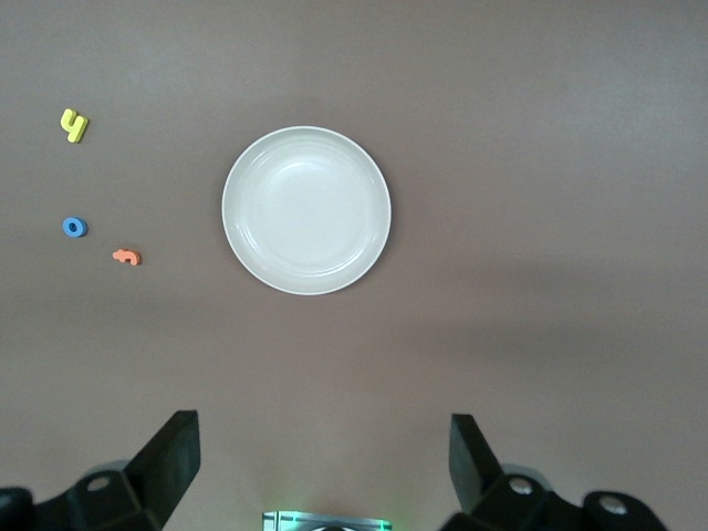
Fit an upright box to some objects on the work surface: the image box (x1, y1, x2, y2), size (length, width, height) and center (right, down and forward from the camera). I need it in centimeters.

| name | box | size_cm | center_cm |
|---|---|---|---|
| white plate | [222, 126, 391, 295] | [19.4, 19.3, 2.0] | [-5.6, -6.3, 51.7] |

